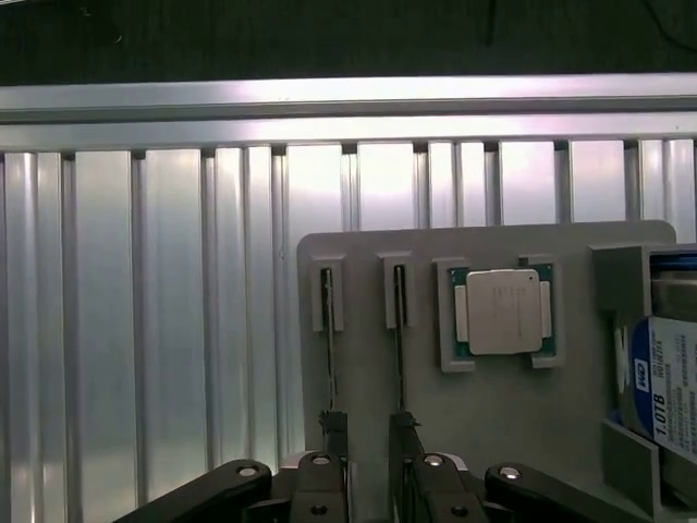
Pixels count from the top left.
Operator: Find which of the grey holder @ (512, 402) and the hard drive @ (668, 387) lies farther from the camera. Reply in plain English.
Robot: The grey holder is the farther one.
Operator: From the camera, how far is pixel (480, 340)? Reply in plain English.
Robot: Roughly 217 mm.
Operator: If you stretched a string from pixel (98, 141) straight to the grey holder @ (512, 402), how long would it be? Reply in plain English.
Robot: My estimate is 273 mm.
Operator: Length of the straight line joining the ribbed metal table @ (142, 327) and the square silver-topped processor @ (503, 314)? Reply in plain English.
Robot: They're about 197 mm apart.
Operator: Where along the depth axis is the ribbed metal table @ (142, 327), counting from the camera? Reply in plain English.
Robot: I'd estimate 241 mm.
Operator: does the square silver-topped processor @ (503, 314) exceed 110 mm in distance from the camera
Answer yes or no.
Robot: Yes.
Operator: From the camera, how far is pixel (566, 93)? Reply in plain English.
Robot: Its depth is about 241 mm.
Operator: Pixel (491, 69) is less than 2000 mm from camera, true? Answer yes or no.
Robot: Yes.
